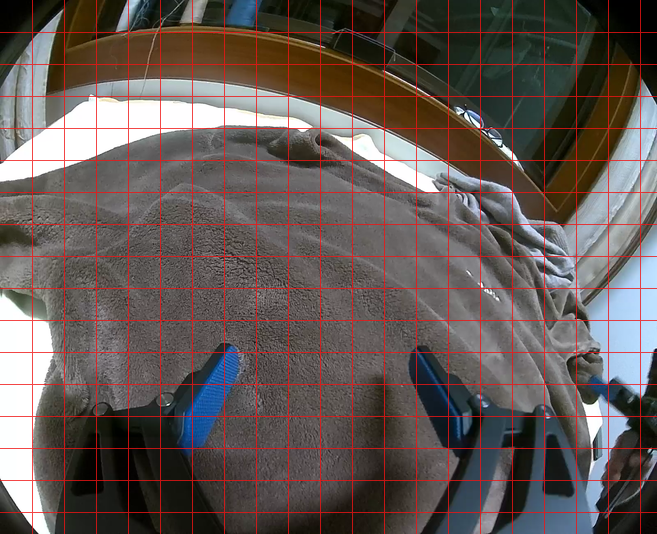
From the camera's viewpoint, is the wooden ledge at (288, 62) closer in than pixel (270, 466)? No
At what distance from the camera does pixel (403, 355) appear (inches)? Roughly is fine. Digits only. 6
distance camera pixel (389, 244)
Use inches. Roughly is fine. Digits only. 8
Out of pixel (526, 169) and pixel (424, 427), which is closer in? pixel (424, 427)
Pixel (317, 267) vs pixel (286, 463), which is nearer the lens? pixel (286, 463)
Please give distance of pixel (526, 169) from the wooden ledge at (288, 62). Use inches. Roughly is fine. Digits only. 28
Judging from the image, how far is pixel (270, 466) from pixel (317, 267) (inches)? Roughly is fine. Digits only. 5
